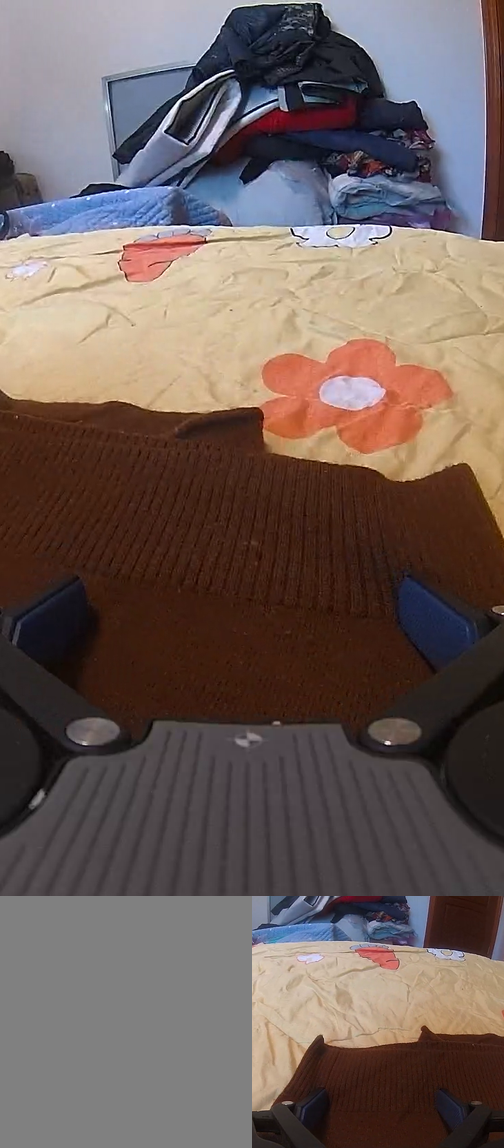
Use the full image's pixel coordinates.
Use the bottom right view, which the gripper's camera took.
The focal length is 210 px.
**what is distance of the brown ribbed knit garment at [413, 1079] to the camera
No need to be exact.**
16 centimetres

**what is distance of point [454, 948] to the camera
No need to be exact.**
228 centimetres

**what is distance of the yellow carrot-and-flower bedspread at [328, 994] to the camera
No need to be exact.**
28 centimetres

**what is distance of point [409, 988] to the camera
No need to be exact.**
32 centimetres

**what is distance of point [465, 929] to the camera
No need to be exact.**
216 centimetres

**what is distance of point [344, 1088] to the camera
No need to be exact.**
15 centimetres

